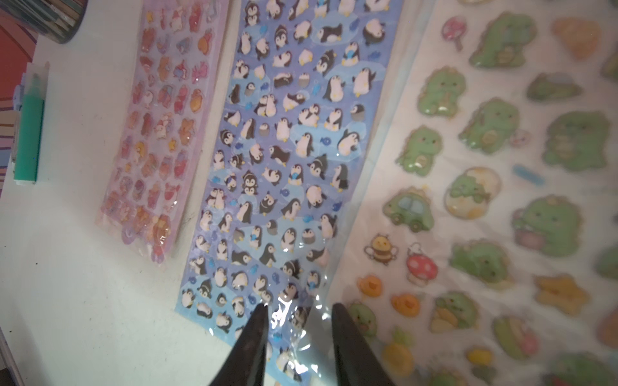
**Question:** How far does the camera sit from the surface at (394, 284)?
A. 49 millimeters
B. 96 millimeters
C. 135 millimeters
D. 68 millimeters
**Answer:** B

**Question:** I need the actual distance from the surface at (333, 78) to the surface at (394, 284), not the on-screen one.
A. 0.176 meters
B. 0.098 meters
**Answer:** B

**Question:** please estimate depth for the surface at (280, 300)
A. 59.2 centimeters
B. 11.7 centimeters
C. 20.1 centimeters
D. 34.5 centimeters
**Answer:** B

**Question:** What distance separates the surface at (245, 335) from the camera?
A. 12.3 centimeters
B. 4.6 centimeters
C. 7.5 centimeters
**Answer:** C

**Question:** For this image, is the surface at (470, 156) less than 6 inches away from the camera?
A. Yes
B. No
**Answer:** A

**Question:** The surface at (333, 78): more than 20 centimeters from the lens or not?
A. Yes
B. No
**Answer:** B

